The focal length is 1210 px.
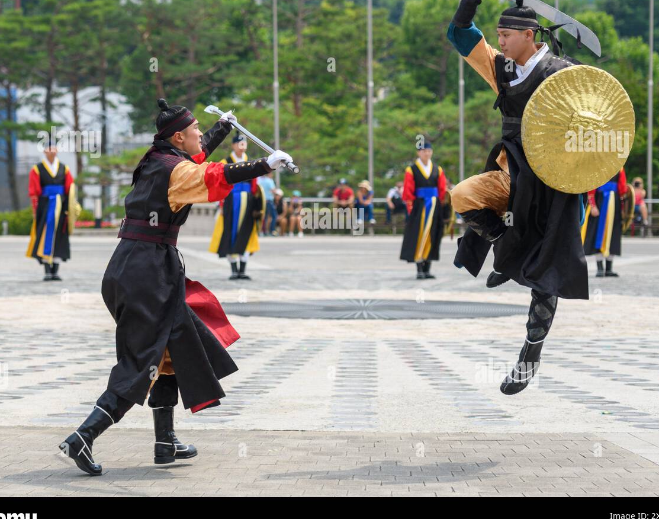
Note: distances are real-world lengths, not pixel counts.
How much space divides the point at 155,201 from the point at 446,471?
5.96ft

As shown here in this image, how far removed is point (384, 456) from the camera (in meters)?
5.69

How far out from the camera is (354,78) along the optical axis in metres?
48.4

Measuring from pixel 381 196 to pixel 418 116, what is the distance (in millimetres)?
3314

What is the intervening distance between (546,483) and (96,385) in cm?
384

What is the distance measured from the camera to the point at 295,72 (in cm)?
4728

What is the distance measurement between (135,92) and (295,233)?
19.4m

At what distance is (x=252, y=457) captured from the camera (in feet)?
18.6

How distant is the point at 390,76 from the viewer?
65.8 meters

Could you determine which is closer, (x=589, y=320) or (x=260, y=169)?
(x=260, y=169)

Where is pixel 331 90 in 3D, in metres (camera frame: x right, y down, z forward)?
(0.07, -6.80, 48.78)

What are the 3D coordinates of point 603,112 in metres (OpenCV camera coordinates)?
(1.38, -0.74, 6.11)

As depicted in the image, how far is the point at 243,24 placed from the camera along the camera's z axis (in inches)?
2073

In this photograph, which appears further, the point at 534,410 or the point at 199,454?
the point at 534,410

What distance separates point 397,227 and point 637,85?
40.1 feet

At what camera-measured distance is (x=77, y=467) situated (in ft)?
17.9

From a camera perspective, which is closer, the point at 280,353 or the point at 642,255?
the point at 280,353

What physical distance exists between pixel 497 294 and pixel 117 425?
937cm

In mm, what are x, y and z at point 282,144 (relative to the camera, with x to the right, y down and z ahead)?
(-1732, -4211, 44339)

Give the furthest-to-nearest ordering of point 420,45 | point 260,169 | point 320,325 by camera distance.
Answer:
point 420,45 > point 320,325 > point 260,169

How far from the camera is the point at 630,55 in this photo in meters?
64.4

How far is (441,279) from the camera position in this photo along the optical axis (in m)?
17.9

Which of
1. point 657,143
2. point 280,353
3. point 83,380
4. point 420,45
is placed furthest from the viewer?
point 420,45
